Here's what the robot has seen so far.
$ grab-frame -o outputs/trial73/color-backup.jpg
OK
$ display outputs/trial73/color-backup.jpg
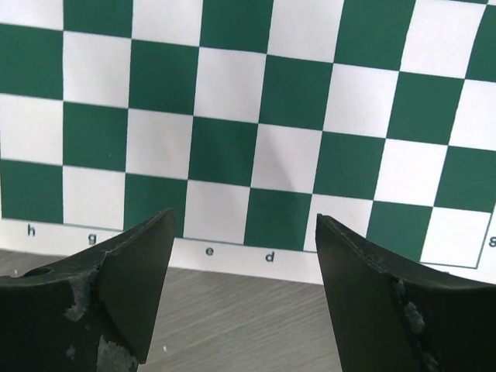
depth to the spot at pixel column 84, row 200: 18 centimeters.
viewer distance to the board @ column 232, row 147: 18 centimeters.
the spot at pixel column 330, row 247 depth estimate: 12 centimeters.
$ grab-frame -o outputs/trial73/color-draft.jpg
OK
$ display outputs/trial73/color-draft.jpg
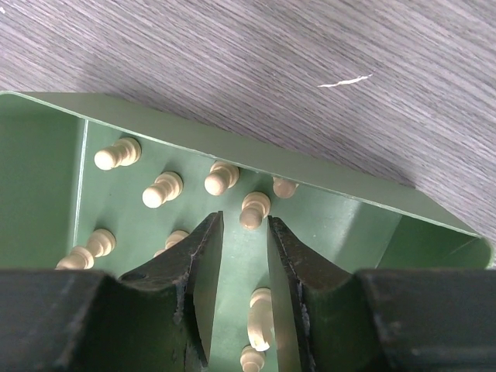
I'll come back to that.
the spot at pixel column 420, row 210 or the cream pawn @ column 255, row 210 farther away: The cream pawn @ column 255, row 210.
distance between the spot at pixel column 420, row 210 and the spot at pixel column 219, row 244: 8 centimeters.
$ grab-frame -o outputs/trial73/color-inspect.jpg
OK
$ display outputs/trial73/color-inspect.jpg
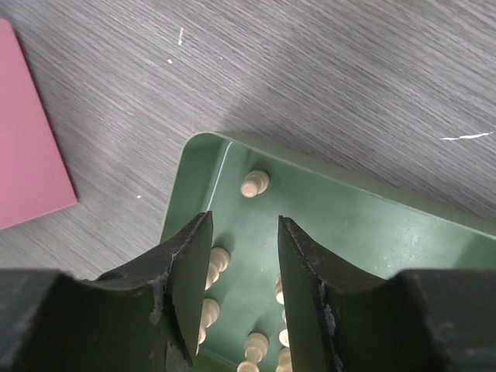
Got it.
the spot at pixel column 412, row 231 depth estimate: 19 centimeters.
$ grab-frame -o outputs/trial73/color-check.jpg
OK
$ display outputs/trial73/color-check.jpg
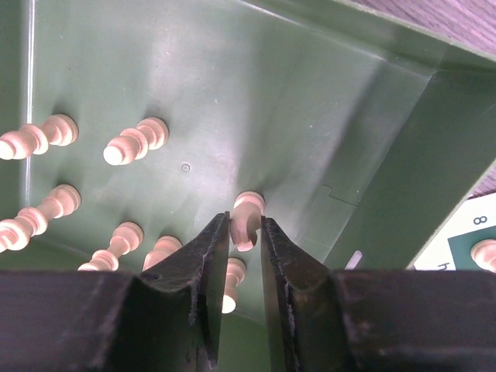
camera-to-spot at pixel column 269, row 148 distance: 16 centimeters.
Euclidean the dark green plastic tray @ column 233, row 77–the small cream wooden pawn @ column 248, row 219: 7 centimeters.
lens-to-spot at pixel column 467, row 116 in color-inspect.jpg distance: 17 centimeters.
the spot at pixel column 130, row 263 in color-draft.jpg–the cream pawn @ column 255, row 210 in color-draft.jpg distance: 10 centimeters.
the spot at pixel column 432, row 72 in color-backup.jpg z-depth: 17 centimeters.
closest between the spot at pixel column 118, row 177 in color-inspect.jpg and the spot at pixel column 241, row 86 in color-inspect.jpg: The spot at pixel column 241, row 86 in color-inspect.jpg.
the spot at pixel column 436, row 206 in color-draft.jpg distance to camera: 13 centimeters.
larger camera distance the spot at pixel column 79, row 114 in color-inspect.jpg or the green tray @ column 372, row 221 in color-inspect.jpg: The spot at pixel column 79, row 114 in color-inspect.jpg.
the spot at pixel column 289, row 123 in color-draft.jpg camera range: 16 centimeters.
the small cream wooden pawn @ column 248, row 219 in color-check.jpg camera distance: 14 centimeters.
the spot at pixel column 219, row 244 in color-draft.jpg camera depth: 14 centimeters.
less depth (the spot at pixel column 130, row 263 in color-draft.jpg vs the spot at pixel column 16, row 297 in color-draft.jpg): The spot at pixel column 16, row 297 in color-draft.jpg.
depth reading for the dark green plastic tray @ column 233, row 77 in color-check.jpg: 15 centimeters.
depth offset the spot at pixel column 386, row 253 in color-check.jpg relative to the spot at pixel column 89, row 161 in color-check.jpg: -6 centimeters.
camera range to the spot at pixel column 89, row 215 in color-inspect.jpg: 25 centimeters.
